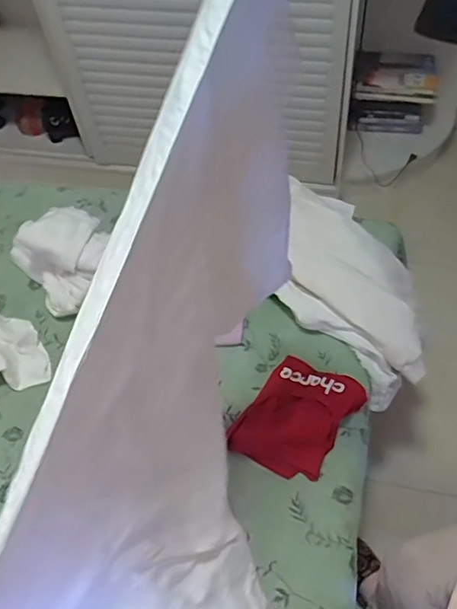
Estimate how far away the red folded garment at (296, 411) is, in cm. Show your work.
Endpoints: (346, 375), (281, 477)
Real span ~ 23.3 cm
Span in pixels = sqrt((346 - 281)**2 + (477 - 375)**2) = 121 px
Focal length ~ 540 px
Depth = focal length * real span / span in pixels = 540 * 23.3 / 121 = 104.0 cm
